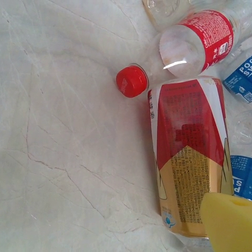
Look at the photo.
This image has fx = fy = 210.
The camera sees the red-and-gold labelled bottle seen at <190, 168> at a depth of 0.176 m.
